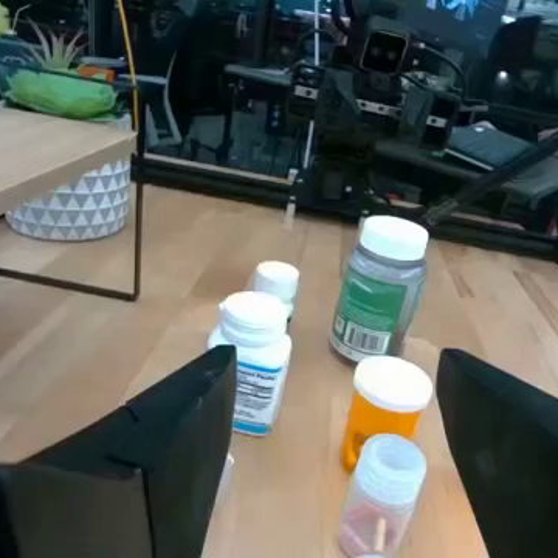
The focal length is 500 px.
For a person facing the camera, which one is on their right, the orange bottle located at x=394, y=389 or the small white bottle located at x=250, y=327?
Answer:
the small white bottle
If a pointer moved straight across the picture from left to right, would it pass the orange bottle located at x=394, y=389 before the small white bottle located at x=250, y=327?
Answer:
no
